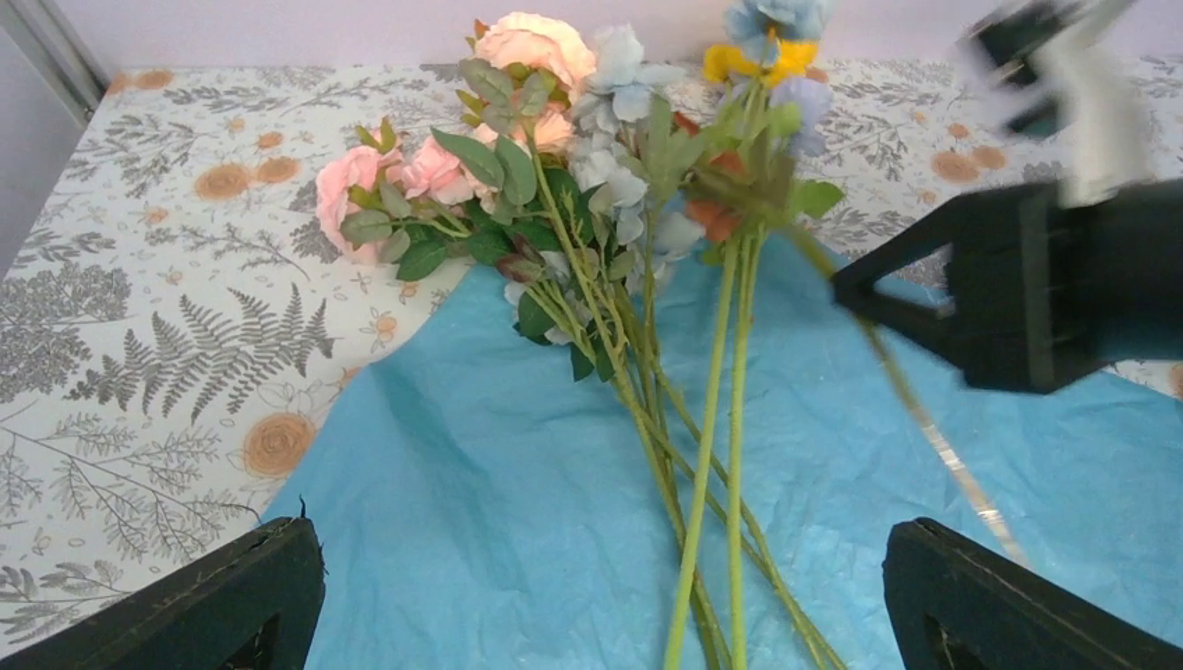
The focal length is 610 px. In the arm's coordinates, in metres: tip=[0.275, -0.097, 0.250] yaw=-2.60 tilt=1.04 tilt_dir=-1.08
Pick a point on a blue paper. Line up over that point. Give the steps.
Blue paper: at (475, 480)
Spot straight below the gripper: below the image
Error right in the image ≈ -0.057 m
Error up in the image ≈ 0.100 m
Image right, in the arm's axes = (cos(yaw), sin(yaw)) = (cos(-2.60), sin(-2.60)) = (-0.857, -0.516)
Image up, in the arm's axes = (-sin(yaw), cos(yaw)) = (0.516, -0.857)
Move = error right × image right + error up × image up = -0.057 × (-0.857, -0.516) + 0.100 × (0.516, -0.857) = (0.100, -0.056) m
Goal = tip + move = (0.275, -0.097) + (0.100, -0.056) = (0.375, -0.153) m
Distance to move = √(0.100² + (-0.056)²) = 0.115 m
Lined up already (within 0.02 m)? 0.115 ≥ 0.02, so no
